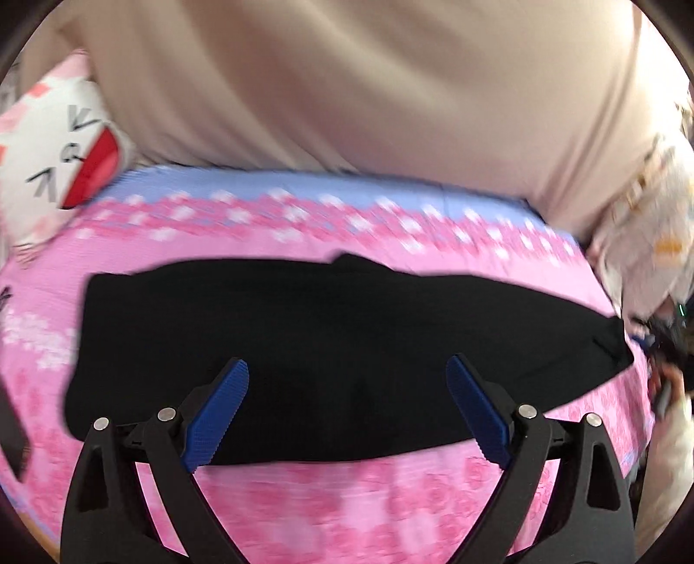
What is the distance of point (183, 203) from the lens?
1.293ft

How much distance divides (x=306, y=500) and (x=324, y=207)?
0.409 m

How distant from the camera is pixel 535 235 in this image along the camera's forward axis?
1.729 ft

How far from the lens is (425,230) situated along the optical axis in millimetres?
445

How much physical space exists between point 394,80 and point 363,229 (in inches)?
9.44

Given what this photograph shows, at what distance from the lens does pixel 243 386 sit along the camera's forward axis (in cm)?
10.8

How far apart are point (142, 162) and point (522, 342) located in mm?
793

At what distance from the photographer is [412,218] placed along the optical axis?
1.523ft

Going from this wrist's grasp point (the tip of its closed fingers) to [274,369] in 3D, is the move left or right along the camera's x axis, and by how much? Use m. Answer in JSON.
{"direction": "left", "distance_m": 0.060}

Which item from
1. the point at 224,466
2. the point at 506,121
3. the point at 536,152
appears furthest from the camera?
the point at 536,152

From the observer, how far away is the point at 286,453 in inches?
6.93

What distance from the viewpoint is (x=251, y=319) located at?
0.238 m

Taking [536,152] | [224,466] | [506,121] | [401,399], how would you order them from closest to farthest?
1. [224,466]
2. [401,399]
3. [506,121]
4. [536,152]

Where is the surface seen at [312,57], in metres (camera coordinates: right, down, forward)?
(-0.045, -0.306, 0.267)

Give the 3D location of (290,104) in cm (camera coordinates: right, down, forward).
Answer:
(-8.6, -28.0, 34.8)

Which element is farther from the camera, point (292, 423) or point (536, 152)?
point (536, 152)

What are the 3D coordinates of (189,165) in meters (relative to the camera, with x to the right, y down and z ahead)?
(-0.333, -0.249, 0.462)

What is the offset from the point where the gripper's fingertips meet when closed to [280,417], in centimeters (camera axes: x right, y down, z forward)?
(-5.2, 7.4, 6.1)

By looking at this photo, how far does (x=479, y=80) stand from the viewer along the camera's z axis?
0.282 metres

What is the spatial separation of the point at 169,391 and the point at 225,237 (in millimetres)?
235

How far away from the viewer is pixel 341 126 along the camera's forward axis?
0.382 meters

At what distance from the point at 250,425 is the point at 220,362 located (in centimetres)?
6.0

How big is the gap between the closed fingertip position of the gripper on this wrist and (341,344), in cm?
11.3

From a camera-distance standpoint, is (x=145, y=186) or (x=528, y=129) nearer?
(x=528, y=129)

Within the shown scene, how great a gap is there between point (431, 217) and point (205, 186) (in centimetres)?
43.6

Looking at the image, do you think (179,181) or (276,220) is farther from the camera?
(179,181)

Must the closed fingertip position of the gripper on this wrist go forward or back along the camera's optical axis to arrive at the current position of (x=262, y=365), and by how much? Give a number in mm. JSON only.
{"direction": "forward", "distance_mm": 84}
